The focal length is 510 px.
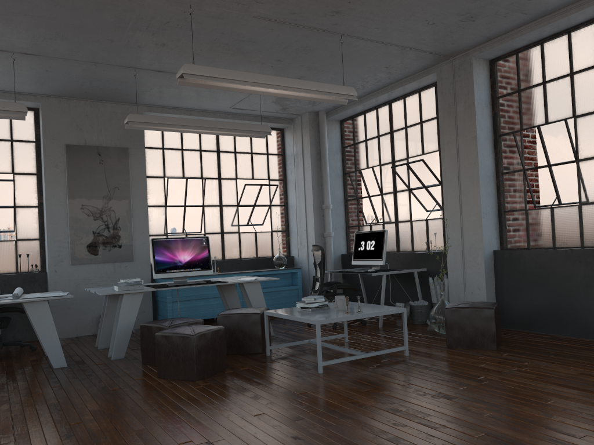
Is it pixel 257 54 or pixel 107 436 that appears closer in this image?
pixel 107 436

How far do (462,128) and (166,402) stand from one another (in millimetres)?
4551

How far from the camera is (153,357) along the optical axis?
192 inches

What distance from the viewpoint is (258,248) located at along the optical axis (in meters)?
8.80

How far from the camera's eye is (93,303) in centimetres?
711

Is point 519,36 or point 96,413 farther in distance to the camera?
point 519,36

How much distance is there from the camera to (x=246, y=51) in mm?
5713

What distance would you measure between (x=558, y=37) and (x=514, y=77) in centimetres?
60

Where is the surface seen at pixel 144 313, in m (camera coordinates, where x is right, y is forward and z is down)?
(-2.22, 7.46, 1.11)

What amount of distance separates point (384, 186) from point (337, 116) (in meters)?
1.50

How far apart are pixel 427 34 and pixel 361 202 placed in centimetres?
335

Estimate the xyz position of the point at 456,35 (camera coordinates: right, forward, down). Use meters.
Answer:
(1.72, 5.56, -2.18)

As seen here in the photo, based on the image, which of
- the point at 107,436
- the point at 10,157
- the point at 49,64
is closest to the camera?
the point at 107,436

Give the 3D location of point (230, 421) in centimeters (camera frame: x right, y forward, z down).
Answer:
(-41, 321, 116)

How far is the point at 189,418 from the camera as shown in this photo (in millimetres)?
3310

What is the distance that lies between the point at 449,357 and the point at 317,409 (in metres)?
1.76

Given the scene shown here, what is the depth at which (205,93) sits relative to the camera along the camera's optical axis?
715 cm

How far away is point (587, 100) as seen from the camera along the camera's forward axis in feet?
17.0

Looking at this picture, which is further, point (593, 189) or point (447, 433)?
point (593, 189)

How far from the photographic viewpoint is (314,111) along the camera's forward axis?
27.6ft

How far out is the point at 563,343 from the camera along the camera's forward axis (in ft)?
16.2

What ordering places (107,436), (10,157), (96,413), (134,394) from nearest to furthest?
(107,436) → (96,413) → (134,394) → (10,157)

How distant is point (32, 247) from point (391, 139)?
5323 millimetres
